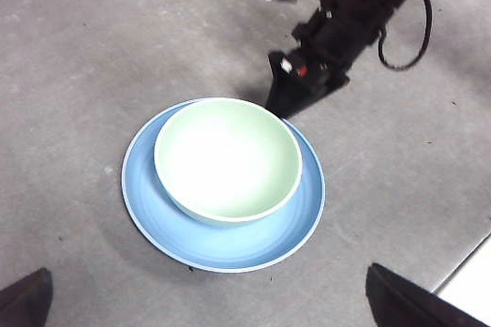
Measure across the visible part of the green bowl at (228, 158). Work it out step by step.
True span ≈ 13.4 cm
Opposite edges: (169, 194), (286, 126)
Span in pixels = √((286 - 169)² + (194 - 126)²) = 135 px
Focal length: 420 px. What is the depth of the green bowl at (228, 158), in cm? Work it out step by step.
Distance from the camera = focal length · true span / span in pixels = 420 · 13.4 / 135 = 41.7 cm
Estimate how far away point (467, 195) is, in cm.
46.1
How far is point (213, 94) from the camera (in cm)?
50.6
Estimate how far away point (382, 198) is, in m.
0.450
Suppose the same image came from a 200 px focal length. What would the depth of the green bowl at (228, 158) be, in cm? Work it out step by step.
Distance from the camera = focal length · true span / span in pixels = 200 · 13.4 / 135 = 19.9 cm
